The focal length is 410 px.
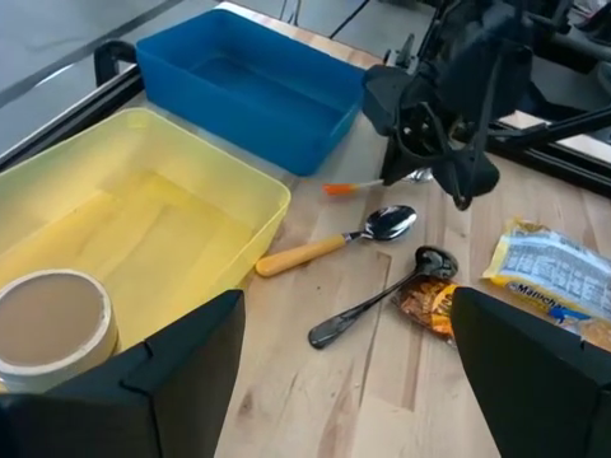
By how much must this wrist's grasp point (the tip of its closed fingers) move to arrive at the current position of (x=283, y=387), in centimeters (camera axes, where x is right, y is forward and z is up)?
(-2.9, 21.1, -10.3)

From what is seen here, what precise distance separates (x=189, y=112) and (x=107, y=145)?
12.1 cm

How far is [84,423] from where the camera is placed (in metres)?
0.04

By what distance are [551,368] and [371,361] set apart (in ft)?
0.97

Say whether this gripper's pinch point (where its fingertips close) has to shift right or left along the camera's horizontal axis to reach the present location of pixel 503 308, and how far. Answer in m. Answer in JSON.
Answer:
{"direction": "right", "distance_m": 0.031}

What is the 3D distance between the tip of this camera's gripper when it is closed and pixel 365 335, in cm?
27.2

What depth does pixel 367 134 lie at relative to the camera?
0.58 m

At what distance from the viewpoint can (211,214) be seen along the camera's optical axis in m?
0.42

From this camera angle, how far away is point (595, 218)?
22.57 inches

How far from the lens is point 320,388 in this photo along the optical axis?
326mm

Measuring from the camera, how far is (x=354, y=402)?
0.33 metres

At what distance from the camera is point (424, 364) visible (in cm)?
36.0

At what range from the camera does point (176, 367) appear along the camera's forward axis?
66 mm

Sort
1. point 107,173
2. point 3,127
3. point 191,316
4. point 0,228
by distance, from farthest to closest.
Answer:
point 3,127 > point 107,173 > point 0,228 > point 191,316

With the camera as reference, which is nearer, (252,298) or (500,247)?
(252,298)

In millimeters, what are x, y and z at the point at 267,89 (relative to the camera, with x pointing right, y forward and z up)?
(-54, 601, 202)

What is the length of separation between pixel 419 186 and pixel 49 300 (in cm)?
43.3

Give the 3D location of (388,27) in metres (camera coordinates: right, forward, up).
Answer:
(0.617, 3.034, 1.489)

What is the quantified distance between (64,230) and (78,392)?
363 millimetres

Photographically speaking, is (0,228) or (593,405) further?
(0,228)

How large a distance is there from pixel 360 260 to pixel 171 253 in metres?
0.19

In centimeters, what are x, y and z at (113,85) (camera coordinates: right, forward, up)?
(-22.9, 49.7, 17.1)

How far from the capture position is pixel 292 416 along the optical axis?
0.31 meters

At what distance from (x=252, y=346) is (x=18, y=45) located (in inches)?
93.35

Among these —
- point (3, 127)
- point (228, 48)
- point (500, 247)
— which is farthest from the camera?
point (3, 127)

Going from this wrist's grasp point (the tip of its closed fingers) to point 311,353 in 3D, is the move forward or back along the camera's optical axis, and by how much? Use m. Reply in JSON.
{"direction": "forward", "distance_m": 0.235}

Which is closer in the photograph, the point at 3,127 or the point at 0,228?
the point at 0,228
